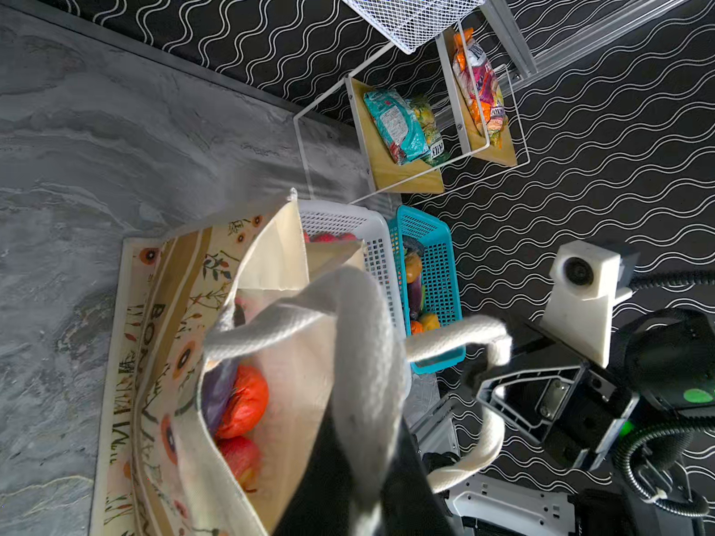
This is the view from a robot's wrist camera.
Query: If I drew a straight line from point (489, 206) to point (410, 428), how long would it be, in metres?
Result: 0.563
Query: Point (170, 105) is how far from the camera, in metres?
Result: 0.454
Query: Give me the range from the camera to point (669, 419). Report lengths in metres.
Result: 0.240
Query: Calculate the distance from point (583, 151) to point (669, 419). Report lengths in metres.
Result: 0.587
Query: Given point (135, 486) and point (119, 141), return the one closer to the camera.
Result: point (135, 486)
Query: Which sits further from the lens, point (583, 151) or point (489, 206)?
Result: point (489, 206)
